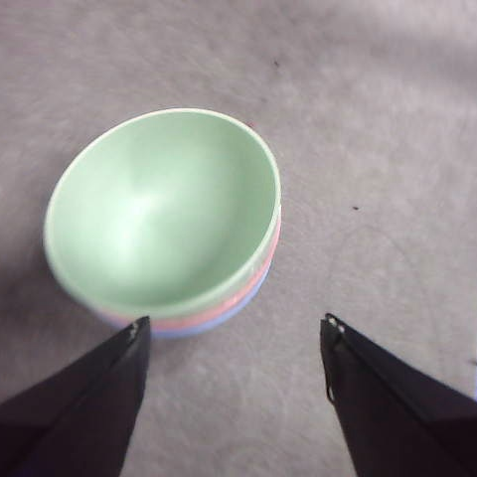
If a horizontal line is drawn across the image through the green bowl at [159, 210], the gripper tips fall below it.
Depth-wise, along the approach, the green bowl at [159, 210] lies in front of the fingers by 0.230m.
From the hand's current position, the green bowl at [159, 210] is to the left.
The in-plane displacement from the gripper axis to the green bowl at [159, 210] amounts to 0.062m to the left and 0.032m down.
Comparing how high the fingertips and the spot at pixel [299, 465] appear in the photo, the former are higher.
